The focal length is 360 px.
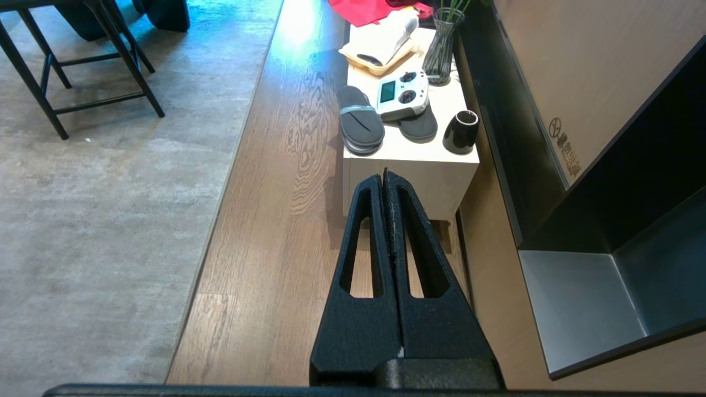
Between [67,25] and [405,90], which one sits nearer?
[405,90]

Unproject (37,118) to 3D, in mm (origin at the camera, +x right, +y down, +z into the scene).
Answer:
(-1416, -350, 1578)

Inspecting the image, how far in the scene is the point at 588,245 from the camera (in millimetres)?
842

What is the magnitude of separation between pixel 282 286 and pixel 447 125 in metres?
0.728

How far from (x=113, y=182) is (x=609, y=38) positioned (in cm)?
160.3

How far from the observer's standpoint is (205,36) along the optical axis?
2006 mm

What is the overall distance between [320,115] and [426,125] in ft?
2.475

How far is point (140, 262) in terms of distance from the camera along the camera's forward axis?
3.895ft

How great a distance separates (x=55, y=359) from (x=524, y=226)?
4.387ft

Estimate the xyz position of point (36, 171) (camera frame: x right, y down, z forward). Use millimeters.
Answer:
(-1266, -100, 1402)

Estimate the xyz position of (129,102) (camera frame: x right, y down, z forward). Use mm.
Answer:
(-1055, -442, 1657)

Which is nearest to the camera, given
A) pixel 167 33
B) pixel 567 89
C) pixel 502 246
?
pixel 567 89

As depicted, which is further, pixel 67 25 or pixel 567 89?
pixel 67 25

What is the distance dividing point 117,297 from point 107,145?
0.721 metres

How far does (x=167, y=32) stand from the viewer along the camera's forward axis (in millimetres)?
2023

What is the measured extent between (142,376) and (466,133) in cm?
114.1

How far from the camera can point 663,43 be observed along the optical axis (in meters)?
0.511

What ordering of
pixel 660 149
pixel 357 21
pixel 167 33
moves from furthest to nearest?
pixel 167 33, pixel 357 21, pixel 660 149

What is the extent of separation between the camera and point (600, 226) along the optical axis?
2.576 ft

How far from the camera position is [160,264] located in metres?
1.186

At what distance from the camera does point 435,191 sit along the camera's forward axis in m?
1.093

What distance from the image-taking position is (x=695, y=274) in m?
0.695

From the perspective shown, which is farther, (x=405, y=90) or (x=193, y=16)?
(x=193, y=16)
